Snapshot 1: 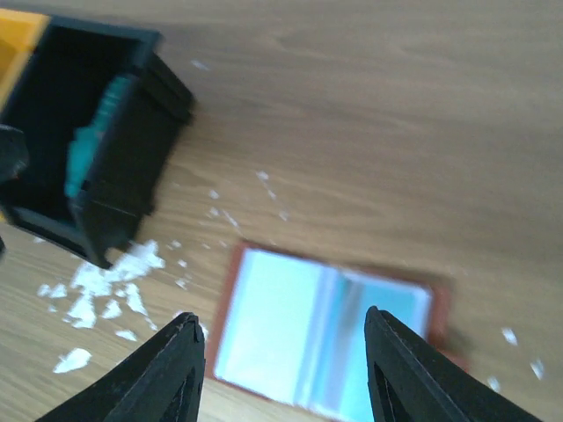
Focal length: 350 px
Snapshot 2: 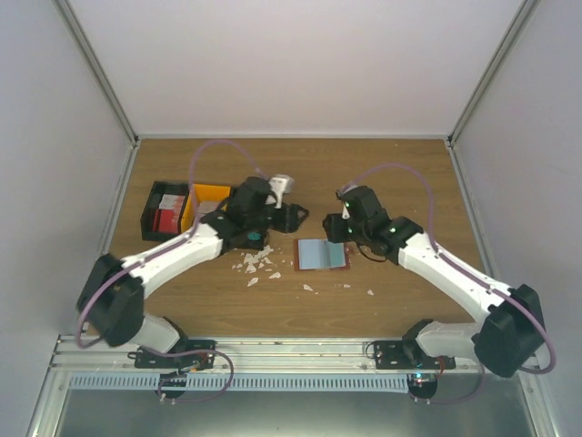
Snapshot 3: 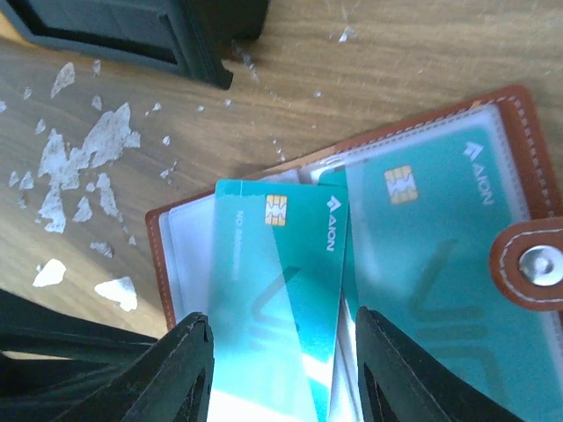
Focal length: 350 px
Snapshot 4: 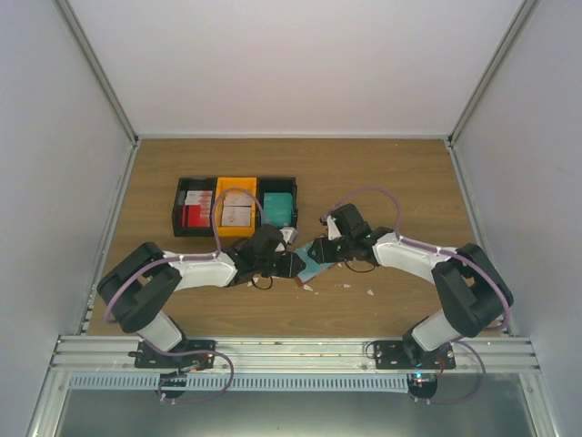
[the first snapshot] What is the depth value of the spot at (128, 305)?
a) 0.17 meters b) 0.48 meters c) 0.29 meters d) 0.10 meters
c
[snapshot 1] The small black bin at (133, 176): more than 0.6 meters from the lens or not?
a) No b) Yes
a
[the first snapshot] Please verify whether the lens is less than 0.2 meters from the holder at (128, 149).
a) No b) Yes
a
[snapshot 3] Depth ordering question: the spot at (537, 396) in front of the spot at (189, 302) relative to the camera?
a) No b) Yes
b
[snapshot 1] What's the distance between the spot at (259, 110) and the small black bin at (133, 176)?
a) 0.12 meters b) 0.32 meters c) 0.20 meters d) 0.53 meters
a
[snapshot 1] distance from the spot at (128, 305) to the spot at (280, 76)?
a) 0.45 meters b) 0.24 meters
b
